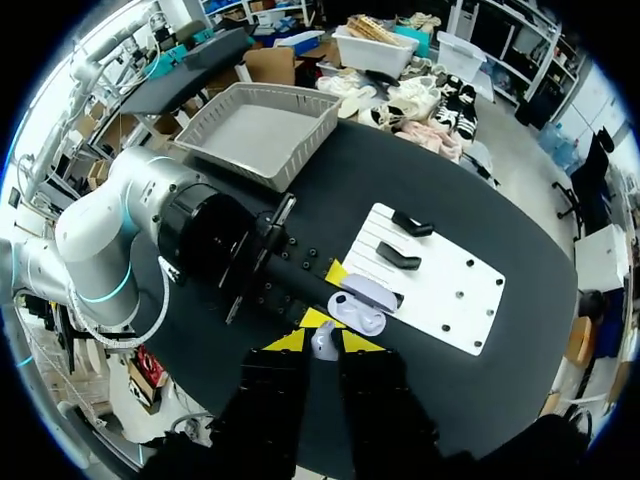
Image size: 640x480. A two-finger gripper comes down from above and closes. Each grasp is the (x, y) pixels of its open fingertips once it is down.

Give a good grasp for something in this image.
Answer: [[389, 271], [400, 247]]

